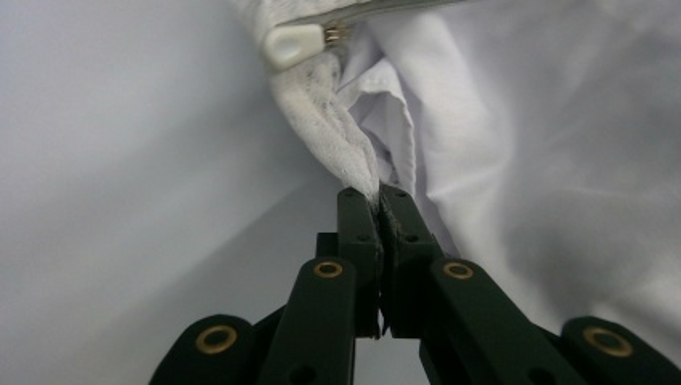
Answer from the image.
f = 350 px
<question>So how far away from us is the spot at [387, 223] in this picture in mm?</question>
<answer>86</answer>
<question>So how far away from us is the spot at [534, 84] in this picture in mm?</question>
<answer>173</answer>
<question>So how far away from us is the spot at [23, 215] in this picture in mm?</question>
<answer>124</answer>
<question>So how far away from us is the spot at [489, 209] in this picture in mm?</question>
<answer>162</answer>
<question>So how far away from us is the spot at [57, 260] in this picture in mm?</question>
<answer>120</answer>
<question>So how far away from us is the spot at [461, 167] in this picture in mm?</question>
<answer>154</answer>
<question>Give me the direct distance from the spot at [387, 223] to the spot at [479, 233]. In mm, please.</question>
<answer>91</answer>
